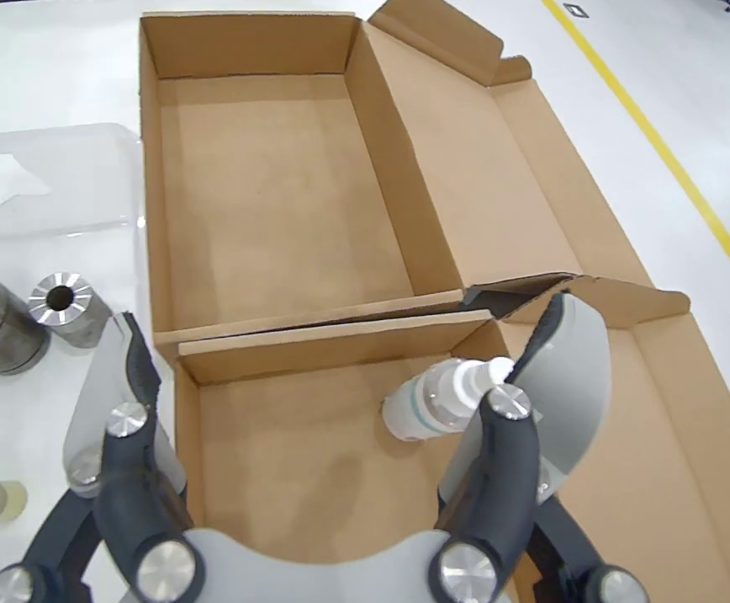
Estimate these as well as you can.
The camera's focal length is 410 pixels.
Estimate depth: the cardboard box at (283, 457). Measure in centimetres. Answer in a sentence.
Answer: The cardboard box at (283, 457) sits 27.9 cm from the camera.
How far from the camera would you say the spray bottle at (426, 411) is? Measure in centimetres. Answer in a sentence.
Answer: The spray bottle at (426, 411) has a depth from the camera of 22.8 cm.
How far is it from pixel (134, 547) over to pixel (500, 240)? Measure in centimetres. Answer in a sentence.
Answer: The direct distance between pixel (134, 547) and pixel (500, 240) works out to 33.4 cm.
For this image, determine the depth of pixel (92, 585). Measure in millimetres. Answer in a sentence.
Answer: The estimated depth of pixel (92, 585) from the camera is 229 mm.
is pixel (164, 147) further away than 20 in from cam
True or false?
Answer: False
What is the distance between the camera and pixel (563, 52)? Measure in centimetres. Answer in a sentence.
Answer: From where the picture was taken, pixel (563, 52) is about 176.3 cm away.
